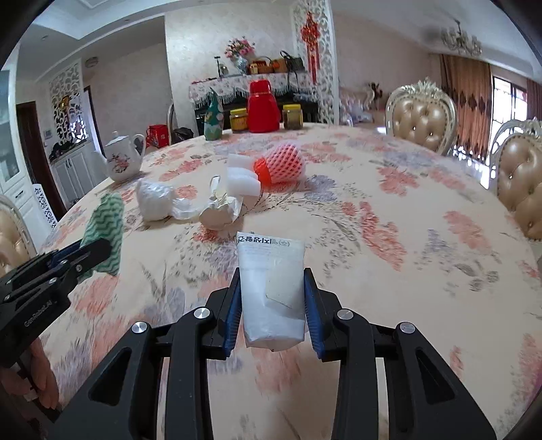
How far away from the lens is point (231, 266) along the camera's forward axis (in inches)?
9.08

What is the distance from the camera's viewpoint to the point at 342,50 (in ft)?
7.93

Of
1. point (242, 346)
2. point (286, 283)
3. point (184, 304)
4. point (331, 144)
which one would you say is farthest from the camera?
point (331, 144)

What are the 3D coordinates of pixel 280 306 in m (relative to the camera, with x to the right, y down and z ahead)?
(0.004, 0.040, 0.096)

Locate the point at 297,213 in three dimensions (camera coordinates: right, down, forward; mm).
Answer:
(36, -15, 309)

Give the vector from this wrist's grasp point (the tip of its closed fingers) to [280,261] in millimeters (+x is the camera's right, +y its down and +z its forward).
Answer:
(3, -16, -16)

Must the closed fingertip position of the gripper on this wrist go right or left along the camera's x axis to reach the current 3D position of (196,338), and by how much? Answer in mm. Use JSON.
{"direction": "left", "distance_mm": 28}

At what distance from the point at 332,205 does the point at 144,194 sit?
1.019ft

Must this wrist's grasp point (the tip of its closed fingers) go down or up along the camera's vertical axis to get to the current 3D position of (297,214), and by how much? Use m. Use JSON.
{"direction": "up", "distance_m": 0.049}

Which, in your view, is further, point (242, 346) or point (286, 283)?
point (242, 346)

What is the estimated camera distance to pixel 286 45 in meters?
2.16

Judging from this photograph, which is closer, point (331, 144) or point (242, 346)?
point (242, 346)

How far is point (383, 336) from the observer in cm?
6.4

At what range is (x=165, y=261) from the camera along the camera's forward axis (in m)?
0.24

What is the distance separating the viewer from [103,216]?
0.13m

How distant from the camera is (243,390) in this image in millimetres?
119

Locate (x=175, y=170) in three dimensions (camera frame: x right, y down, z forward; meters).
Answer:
(-0.283, -0.155, 0.545)

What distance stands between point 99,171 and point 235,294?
12.330ft

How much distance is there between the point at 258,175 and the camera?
1.205 feet

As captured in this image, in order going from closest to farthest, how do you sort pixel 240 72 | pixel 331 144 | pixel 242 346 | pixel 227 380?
pixel 227 380, pixel 242 346, pixel 331 144, pixel 240 72

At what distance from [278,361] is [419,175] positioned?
1.605 ft

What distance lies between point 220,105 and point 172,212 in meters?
0.65

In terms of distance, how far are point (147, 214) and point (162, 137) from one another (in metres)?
2.72

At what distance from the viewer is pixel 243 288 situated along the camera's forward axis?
3.93 inches

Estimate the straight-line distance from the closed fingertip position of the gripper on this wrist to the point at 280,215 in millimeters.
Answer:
186

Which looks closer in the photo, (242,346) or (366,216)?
(242,346)

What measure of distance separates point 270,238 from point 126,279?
22.0cm
